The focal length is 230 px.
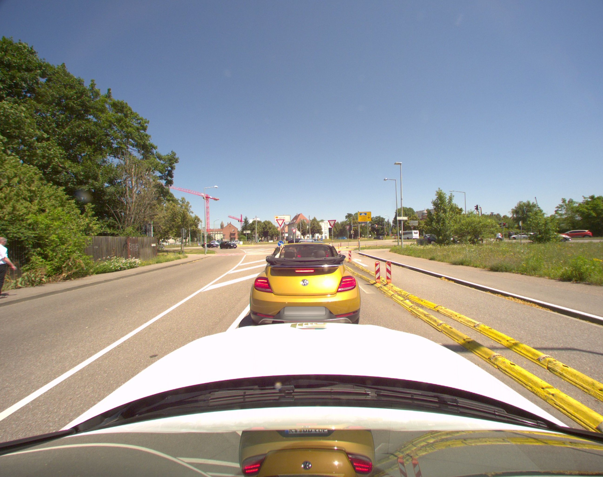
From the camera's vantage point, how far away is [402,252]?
17.4 meters

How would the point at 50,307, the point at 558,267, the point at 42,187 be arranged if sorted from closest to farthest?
the point at 50,307 → the point at 558,267 → the point at 42,187

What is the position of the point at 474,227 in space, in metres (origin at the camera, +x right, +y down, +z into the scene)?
(17.22, -0.94, 23.04)

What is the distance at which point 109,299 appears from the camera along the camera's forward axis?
644 centimetres

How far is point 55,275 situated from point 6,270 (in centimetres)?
329

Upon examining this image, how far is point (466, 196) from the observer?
44.9 m

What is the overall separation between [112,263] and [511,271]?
18.9 metres

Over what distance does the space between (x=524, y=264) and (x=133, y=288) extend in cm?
1404

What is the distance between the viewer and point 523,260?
812 cm

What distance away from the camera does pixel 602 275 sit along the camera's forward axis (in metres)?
5.98

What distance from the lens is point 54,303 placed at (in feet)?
21.2

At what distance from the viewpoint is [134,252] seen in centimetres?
1578

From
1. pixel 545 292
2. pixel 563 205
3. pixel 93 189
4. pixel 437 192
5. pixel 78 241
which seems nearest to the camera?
pixel 545 292

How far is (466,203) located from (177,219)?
53.0m

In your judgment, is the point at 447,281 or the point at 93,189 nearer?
the point at 447,281

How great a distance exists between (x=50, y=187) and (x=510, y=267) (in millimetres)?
24687

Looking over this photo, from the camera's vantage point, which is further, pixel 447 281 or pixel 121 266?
pixel 121 266

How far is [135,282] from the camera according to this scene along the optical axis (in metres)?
9.53

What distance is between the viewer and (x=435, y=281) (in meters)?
7.88

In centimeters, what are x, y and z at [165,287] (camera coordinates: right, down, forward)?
(-490, 175, 790)

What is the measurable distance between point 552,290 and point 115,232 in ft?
71.9

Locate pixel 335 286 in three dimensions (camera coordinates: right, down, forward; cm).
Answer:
(44, 73, 342)

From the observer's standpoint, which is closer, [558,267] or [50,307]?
[50,307]
